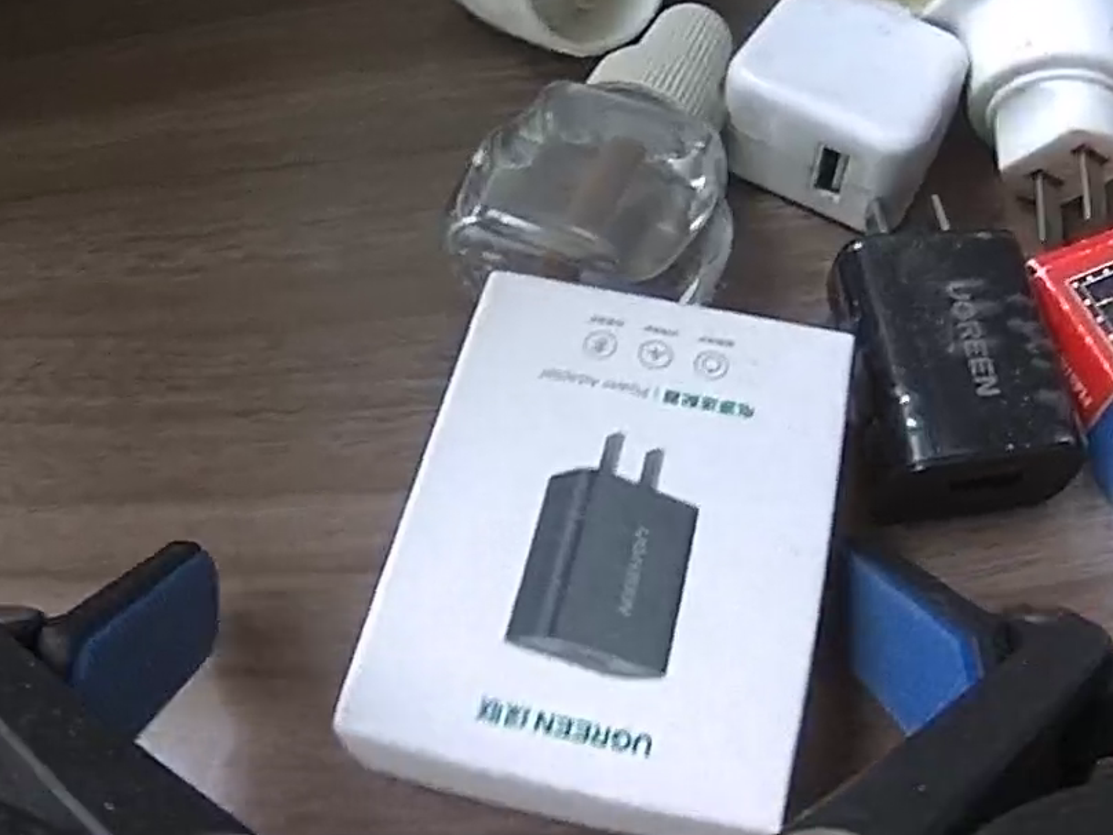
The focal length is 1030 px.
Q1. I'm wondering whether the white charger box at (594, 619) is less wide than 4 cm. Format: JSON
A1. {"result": false}

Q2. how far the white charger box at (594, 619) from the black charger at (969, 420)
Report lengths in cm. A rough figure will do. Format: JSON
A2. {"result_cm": 7}

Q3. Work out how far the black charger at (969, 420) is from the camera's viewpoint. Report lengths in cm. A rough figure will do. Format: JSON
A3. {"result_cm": 15}

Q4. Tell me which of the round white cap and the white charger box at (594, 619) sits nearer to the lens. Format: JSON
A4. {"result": "white charger box"}

